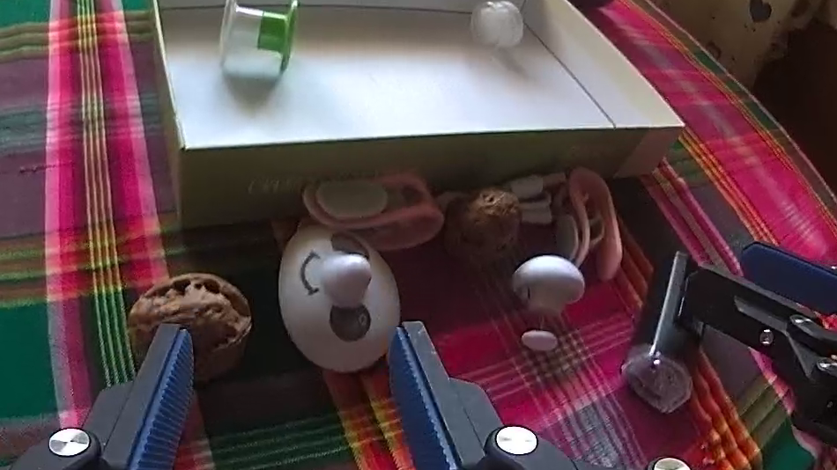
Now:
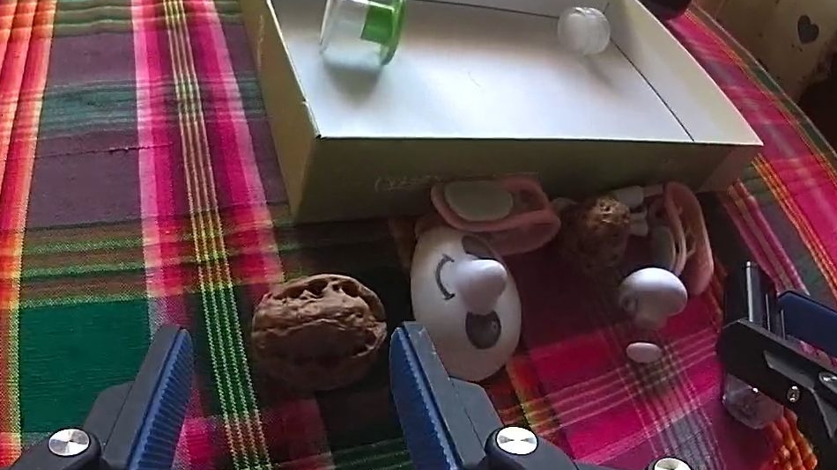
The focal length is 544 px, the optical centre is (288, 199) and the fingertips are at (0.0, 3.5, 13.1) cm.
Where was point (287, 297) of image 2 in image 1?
[155, 296]
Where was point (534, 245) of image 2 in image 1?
[420, 239]
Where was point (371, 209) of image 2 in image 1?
[255, 212]
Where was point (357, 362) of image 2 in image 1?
[220, 354]
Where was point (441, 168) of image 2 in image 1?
[323, 169]
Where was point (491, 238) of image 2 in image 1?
[370, 234]
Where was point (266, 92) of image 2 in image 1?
[162, 108]
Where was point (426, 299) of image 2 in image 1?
[291, 295]
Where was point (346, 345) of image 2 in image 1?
[208, 338]
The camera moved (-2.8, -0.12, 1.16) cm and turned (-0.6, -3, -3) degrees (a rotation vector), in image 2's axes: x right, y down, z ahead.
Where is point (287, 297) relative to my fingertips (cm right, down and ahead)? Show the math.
In image 1: (155, 296)
Lens distortion: small
Without the rotation = (155, 296) rotated by (0.6, 3, 3) degrees = (180, 283)
Shift in x = 180 - 287 = -107 px
Pixels from centre = 180 - 288 = -108 px
Depth = (focal length × move right - pixels from centre × move ahead) / shift = (544 × (-2.8) - (-108) × 1.16) / (-107) = (-1523.2 - (-125.28)) / (-107) = -1397.92 / (-107) = 13.1 cm
Right of the camera = (x - centre x) × depth / focal length = (287 - 288) × 13.1 / 544 = 0.0 cm
Down from the camera = (y - centre y) × depth / focal length = (297 - 199) × 13.1 / 544 = 2.4 cm
From the fingertips = (right, down, depth) - fingertips = (0.0, 2.4, 13.1) - (0.0, 3.5, 13.1) = (0.0, -1.1, 0.0) cm
Between the fingers? maybe
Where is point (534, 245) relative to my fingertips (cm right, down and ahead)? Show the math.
In image 1: (420, 239)
Lens distortion: too large to triangulate
Depth ≈ 16.3 cm
Right of the camera ≈ 8.0 cm
Down from the camera ≈ 1.5 cm
From the fingertips = (right, down, depth) - fingertips = (8.0, 1.5, 16.3) - (0.0, 3.5, 13.1) = (8.0, -2.0, 3.2) cm
Between the fingers? no
